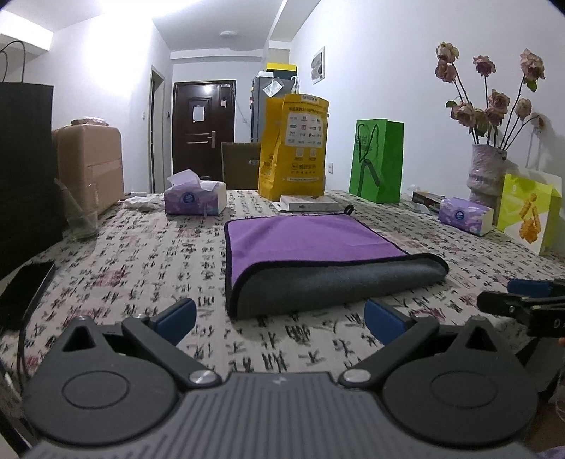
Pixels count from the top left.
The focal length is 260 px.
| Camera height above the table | 162 mm |
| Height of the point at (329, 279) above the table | 28 mm |
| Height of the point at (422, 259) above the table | 28 mm |
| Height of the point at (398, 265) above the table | 28 mm |
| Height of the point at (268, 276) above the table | 37 mm |
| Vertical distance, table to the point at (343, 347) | 0 mm |
